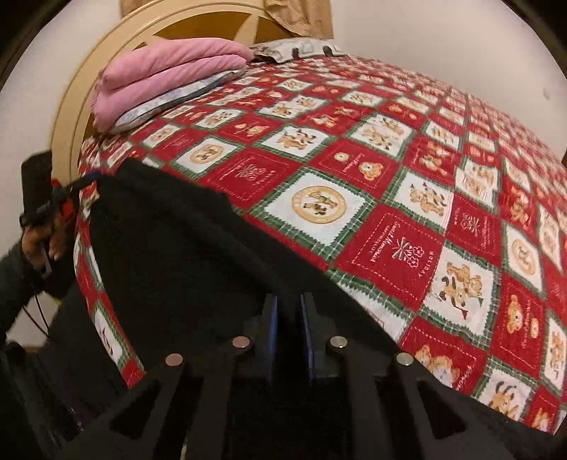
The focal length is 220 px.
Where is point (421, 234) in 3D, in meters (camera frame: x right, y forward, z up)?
(0.135, 0.186, 0.009)

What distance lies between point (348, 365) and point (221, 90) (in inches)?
28.18

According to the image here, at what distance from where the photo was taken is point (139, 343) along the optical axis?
13.4cm

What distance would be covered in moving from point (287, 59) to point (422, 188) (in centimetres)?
91.5

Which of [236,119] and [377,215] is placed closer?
[377,215]

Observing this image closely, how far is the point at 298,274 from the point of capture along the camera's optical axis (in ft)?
0.476

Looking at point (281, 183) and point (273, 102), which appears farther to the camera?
point (273, 102)

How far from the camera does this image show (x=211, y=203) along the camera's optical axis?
0.200m

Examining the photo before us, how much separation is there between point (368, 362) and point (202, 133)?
39.8 centimetres

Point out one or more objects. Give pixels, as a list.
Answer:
- headboard [106,46]

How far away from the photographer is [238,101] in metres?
0.419

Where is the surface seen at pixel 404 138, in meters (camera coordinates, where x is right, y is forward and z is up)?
(0.199, 0.292, 0.174)

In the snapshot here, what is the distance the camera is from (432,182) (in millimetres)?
230

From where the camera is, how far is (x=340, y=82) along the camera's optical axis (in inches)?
18.77

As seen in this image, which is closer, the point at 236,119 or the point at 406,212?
the point at 406,212

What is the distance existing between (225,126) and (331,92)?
0.277 m

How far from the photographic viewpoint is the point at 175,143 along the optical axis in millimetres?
326

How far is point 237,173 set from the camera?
0.246 m
